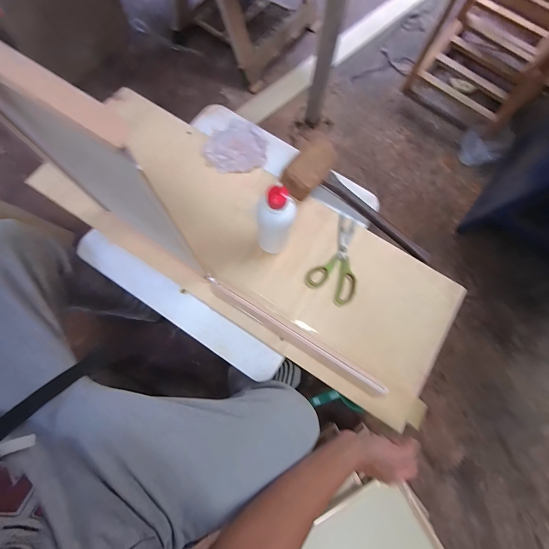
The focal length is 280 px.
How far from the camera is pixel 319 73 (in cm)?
103.6

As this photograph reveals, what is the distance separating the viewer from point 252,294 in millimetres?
596

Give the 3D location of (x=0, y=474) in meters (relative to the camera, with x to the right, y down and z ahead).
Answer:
(-0.317, 0.232, 0.323)

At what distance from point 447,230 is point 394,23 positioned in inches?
49.28

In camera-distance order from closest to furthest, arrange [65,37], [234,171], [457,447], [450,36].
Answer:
[234,171] → [457,447] → [65,37] → [450,36]

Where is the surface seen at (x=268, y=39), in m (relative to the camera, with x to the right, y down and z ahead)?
(-0.028, -1.098, 1.302)

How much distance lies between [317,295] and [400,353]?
20.2 centimetres

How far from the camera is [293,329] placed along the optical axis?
1.887ft

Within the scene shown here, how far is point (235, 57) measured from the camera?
123.2 centimetres

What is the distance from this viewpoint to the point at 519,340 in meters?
1.003

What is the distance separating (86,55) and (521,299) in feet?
7.183

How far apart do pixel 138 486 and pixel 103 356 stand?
2.089ft

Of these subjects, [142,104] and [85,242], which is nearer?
[85,242]

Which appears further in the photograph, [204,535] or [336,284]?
[336,284]

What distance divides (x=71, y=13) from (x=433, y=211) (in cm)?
176.8

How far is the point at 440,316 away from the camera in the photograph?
0.585 m

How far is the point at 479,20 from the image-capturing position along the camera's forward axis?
4.790 ft

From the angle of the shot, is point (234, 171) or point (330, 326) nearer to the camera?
point (330, 326)

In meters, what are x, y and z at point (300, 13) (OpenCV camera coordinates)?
(0.137, -1.359, 1.456)

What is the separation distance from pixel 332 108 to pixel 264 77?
35.2cm

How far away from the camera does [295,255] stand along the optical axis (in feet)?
2.005

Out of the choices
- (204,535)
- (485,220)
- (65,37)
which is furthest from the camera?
(65,37)

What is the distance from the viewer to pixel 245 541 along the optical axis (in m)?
0.338
